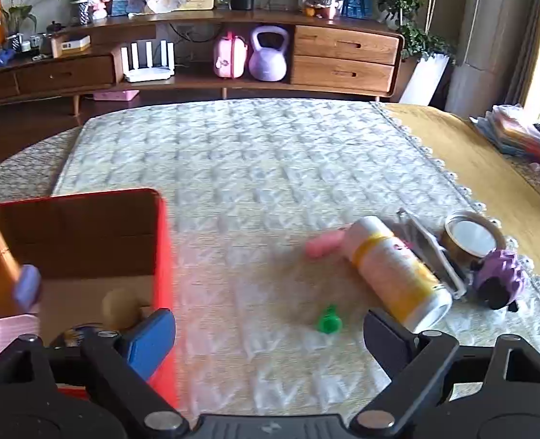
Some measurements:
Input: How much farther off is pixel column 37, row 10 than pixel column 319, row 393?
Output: 50 inches.
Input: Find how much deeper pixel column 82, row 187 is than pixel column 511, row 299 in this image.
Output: 5 inches.
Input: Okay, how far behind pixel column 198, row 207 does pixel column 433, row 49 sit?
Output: 45 inches.
